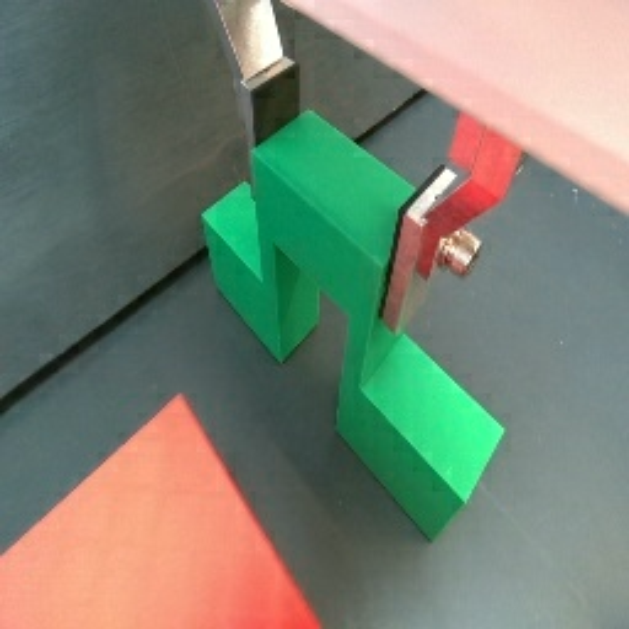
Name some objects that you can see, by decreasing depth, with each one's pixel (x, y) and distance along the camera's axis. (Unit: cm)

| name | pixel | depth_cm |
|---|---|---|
| red block | [160, 534] | 12.5 |
| red block | [492, 160] | 8.9 |

